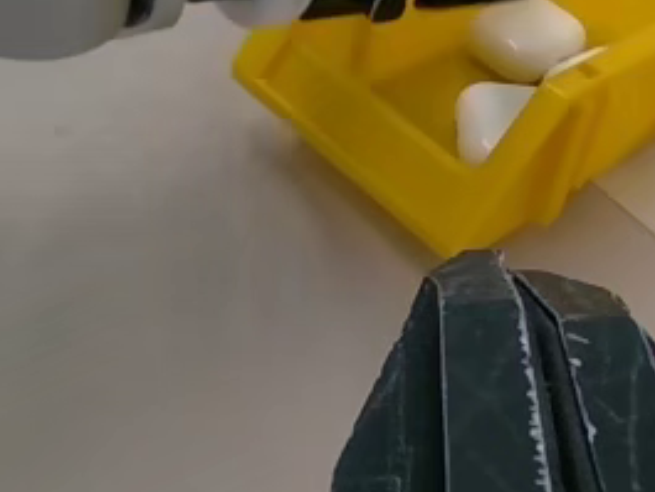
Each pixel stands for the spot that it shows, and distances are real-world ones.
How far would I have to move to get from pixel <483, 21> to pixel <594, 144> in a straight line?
about 7.9cm

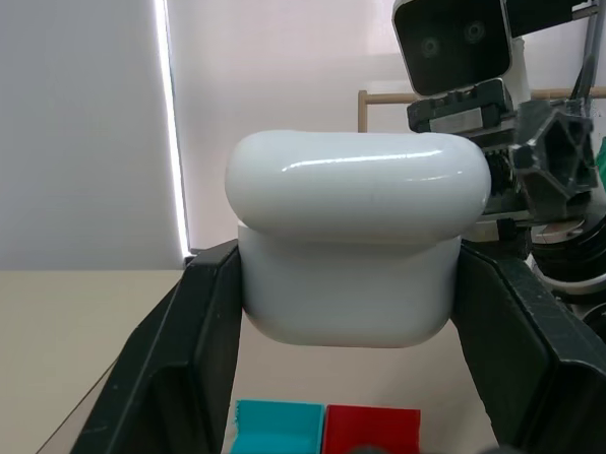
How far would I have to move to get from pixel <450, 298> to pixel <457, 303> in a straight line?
about 0.3cm

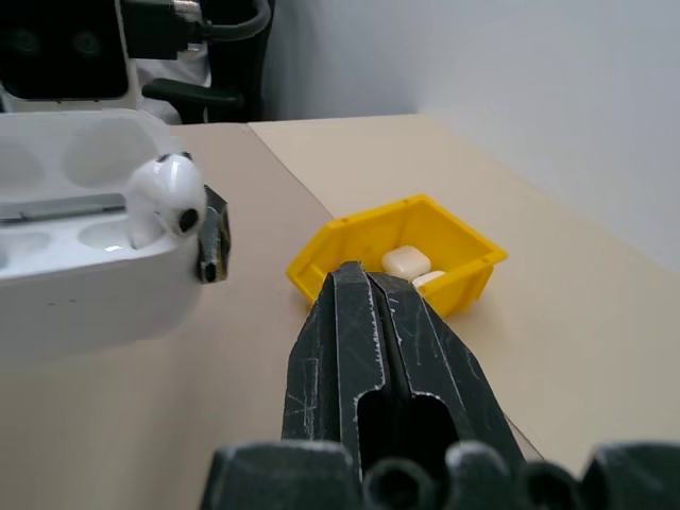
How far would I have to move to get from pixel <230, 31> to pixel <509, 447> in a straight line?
about 16.7cm

